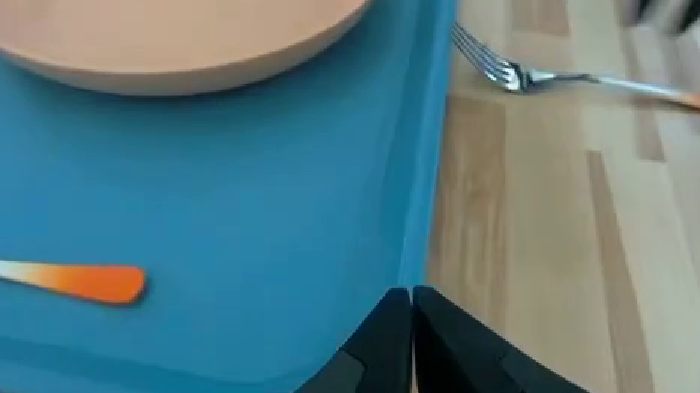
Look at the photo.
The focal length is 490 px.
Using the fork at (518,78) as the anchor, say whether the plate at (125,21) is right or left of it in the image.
left

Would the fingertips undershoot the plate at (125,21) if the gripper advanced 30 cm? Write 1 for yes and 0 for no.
0

